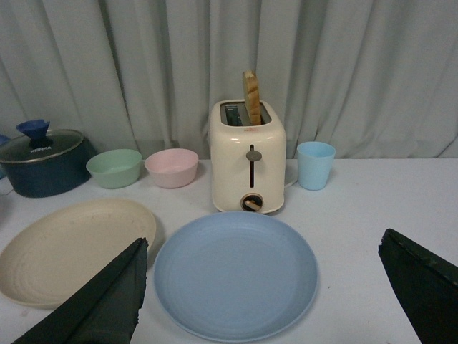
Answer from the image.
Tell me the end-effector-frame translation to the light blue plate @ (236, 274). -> Right by 2 mm, down by 255 mm, forward by 205 mm.
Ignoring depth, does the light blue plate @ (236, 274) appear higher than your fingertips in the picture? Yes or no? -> No.
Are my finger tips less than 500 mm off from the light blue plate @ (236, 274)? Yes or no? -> Yes.
